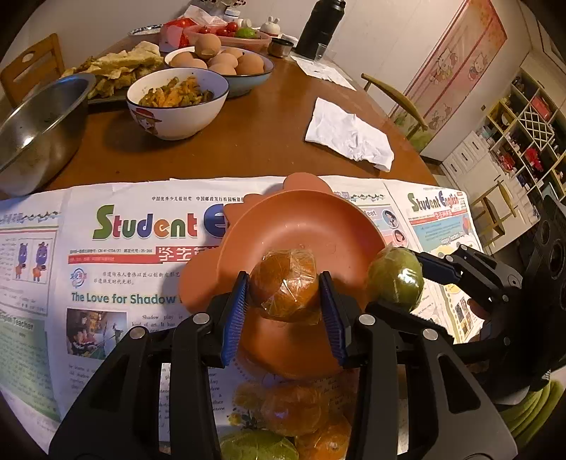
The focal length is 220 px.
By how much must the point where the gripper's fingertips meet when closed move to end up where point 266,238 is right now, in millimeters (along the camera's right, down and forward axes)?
(-13, -25, 42)

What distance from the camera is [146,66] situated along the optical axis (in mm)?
241

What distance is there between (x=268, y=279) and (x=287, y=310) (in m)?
0.017

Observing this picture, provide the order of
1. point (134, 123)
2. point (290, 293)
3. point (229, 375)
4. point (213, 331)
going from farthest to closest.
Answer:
point (134, 123) → point (229, 375) → point (290, 293) → point (213, 331)

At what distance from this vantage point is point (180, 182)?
176mm

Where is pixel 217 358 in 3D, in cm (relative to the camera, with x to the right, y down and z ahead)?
(-2.2, 4.6, 6.3)

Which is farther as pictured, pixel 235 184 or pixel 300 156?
pixel 300 156

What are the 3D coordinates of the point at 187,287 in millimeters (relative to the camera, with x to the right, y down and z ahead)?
(-57, 37, 118)

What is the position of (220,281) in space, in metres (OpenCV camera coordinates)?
(-0.039, 0.034, 0.128)

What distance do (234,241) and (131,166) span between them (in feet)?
0.464

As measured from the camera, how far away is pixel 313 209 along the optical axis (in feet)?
0.634

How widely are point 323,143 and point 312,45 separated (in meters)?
0.554

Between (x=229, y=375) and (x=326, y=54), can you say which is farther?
(x=326, y=54)

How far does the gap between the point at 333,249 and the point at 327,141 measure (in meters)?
0.177

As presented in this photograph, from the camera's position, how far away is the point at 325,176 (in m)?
0.249

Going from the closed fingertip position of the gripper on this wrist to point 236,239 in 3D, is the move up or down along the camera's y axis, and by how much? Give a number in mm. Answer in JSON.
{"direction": "up", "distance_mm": 26}

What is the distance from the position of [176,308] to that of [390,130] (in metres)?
0.518

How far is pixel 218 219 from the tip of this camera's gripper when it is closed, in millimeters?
79

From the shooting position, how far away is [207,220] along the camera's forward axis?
170mm

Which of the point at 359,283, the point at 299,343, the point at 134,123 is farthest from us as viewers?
the point at 134,123

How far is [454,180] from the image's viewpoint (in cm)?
227.1

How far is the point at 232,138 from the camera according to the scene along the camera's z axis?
0.238 meters

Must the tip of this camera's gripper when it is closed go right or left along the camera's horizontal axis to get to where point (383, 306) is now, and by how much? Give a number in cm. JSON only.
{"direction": "right", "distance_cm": 5.8}

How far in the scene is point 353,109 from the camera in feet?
1.356

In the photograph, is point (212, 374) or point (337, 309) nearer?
point (337, 309)

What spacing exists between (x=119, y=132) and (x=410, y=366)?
0.326 m

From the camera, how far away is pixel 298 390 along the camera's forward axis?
99 millimetres
